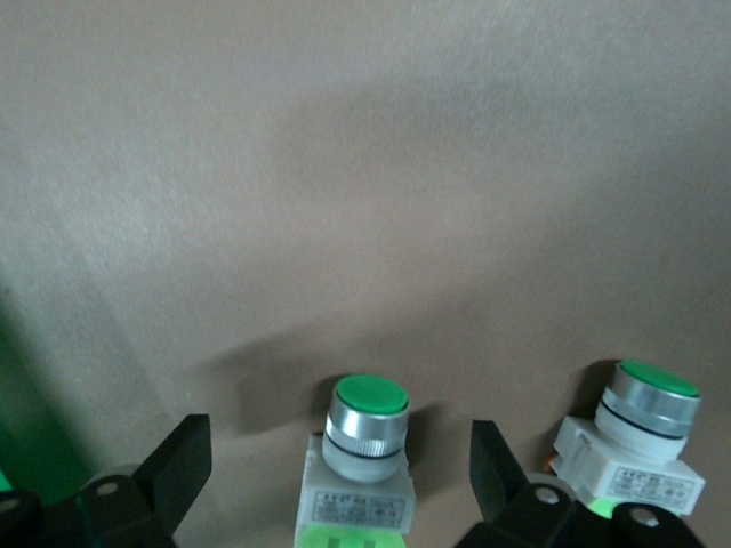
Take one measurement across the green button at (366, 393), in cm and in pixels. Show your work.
Actual size ≈ 2.3 cm
Endpoints: (338, 391), (408, 398)
Size in the image = √((408 − 338)² + (398 − 391)²) = 70 px
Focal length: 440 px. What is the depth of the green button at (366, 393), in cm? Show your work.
Distance from the camera = focal length × actual size / size in the image = 440 × 2.3 / 70 = 14.5 cm
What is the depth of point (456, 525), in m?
0.179
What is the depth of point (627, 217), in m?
0.154
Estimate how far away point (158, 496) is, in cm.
11.4
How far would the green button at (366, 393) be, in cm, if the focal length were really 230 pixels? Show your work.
Distance from the camera = focal length × actual size / size in the image = 230 × 2.3 / 70 = 7.6 cm
